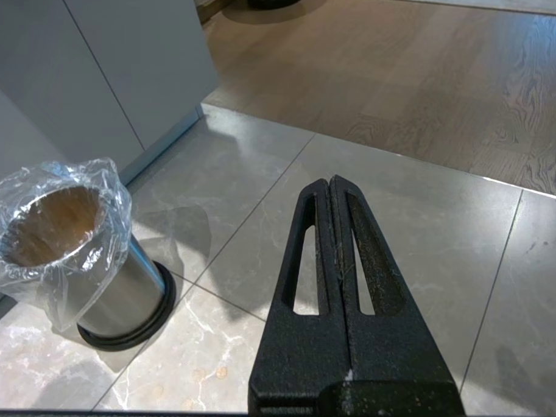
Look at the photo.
Q1. Find the distance between the point at 207,179 and the camera.
A1. Approximately 1126 millimetres.

Q2. Camera distance of the point at 506,371?
A2. Approximately 672 millimetres.

Q3. what's the real distance the point at 526,360 to the point at 506,371
A3. Approximately 44 millimetres.

Q4. Which is more close to camera, the point at 147,305 or the point at 526,360?
A4. The point at 526,360.

Q5. please estimate depth for the point at 482,217
A5. Approximately 889 millimetres.

